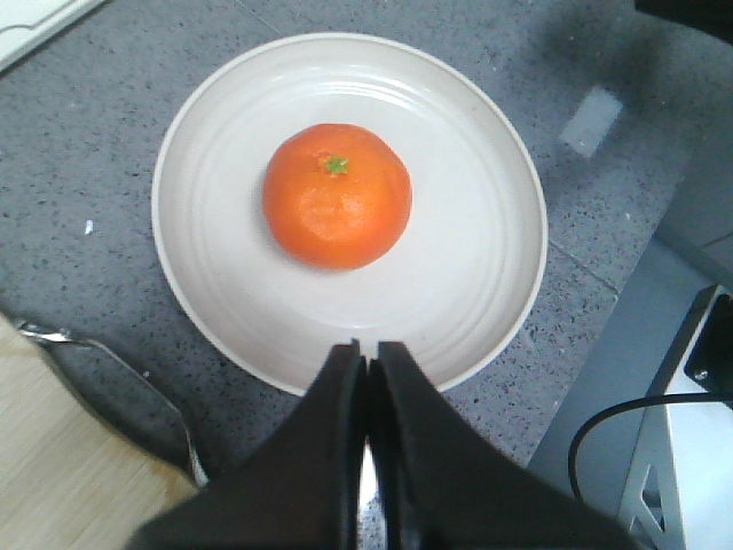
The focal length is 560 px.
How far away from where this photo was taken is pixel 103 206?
0.929ft

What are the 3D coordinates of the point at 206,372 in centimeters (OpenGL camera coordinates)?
(-7.6, -5.8, -26.5)

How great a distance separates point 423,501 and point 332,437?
0.020m

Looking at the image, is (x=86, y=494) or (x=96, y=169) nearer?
(x=86, y=494)

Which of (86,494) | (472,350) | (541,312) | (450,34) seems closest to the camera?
(86,494)

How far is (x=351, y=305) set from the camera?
0.951ft

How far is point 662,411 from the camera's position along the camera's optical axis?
1.383ft

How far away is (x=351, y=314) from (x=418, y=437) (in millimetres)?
207

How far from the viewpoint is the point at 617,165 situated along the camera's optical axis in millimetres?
353

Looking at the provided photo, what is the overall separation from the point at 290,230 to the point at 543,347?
15.3 cm

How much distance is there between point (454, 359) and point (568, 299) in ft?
0.262

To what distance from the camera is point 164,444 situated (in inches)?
9.82

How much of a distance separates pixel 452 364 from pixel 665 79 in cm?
25.3

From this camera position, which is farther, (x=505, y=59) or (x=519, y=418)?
(x=505, y=59)

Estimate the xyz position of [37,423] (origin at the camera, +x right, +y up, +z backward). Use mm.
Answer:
(-134, -71, -230)

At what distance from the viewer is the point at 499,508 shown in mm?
63

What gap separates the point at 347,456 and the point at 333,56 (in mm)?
274

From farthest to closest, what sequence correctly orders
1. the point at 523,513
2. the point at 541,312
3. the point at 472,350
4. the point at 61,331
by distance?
the point at 541,312, the point at 472,350, the point at 61,331, the point at 523,513

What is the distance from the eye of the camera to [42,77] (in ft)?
0.977

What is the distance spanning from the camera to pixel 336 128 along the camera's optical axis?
26.3cm

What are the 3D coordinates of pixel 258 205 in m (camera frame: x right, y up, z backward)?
(-0.058, 0.023, -0.300)

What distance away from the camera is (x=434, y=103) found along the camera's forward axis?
1.079 feet

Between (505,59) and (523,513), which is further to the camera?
(505,59)
